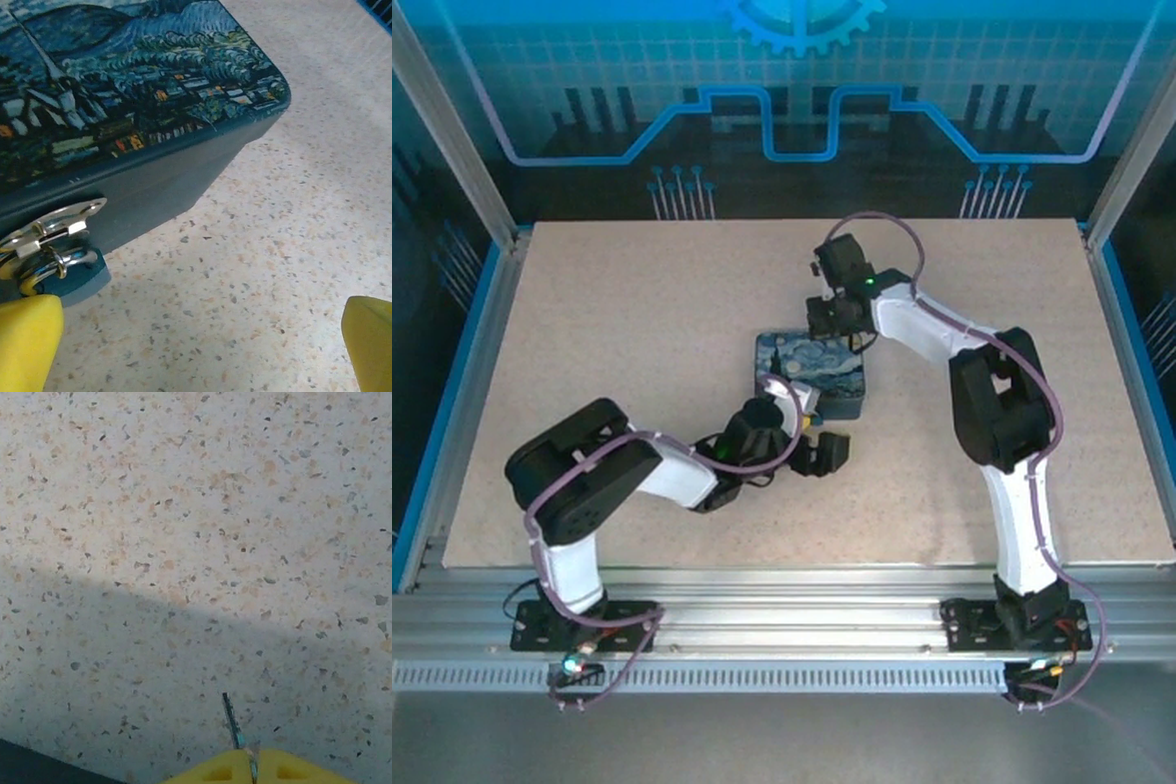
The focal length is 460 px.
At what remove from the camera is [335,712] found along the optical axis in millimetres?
143

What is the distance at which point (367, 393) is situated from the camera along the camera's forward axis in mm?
155

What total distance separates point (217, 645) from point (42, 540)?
0.078 meters

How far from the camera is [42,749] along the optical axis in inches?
6.60

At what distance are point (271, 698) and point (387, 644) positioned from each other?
42mm

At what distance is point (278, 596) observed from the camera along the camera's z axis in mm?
153

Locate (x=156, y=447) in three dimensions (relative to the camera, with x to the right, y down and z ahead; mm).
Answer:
(-14, -52, 172)

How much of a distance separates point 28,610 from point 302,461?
4.48 inches

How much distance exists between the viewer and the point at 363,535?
148mm

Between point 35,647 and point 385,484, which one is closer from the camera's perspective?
point 385,484

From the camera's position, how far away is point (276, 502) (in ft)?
0.517

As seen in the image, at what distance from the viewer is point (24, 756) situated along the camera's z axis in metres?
0.157

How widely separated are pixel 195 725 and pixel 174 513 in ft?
0.247

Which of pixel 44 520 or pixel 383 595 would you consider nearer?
pixel 383 595

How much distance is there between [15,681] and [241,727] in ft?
0.281

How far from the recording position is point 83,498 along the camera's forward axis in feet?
0.579

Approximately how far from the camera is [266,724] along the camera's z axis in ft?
0.487

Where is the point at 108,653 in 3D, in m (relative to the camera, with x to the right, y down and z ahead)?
(-0.031, 0.024, 0.166)

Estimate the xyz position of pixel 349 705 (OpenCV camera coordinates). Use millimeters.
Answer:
(50, 38, 142)
